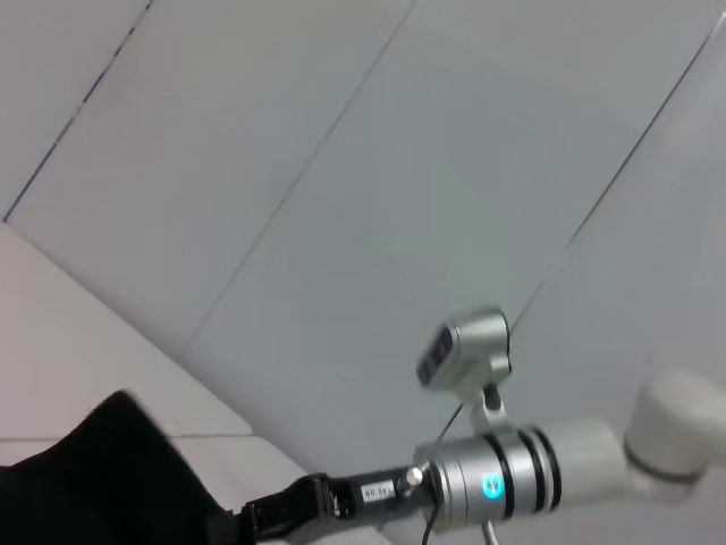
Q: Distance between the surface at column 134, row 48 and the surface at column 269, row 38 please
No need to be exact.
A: 223 millimeters
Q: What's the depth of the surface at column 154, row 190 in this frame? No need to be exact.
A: 1045 millimeters
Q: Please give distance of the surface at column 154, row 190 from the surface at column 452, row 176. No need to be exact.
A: 448 millimeters
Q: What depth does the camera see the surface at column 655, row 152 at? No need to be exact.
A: 859 millimeters
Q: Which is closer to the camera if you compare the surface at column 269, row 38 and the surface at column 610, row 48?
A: the surface at column 610, row 48
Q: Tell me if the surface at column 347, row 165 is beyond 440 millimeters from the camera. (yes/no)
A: yes
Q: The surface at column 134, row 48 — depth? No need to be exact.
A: 1083 millimeters
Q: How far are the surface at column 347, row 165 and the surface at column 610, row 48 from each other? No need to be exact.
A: 371 millimeters
